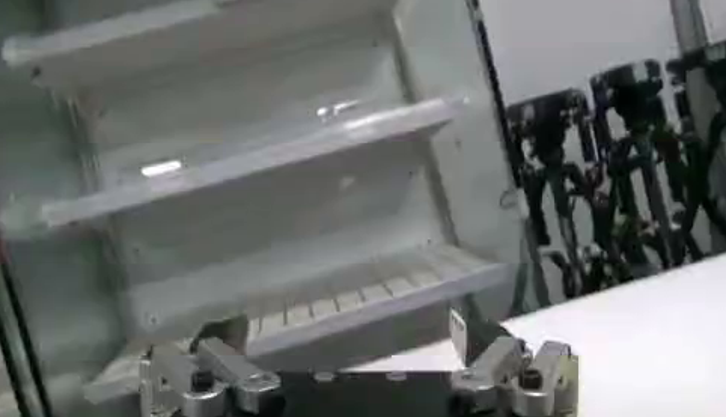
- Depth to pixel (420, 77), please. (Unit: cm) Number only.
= 131.1
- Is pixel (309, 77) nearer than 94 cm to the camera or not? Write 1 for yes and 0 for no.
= 0
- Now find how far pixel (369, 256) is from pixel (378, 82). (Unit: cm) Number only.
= 50.2
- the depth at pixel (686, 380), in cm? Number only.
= 41.1
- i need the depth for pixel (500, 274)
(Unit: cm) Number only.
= 106.6
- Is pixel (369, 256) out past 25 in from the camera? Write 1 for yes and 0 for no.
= 1
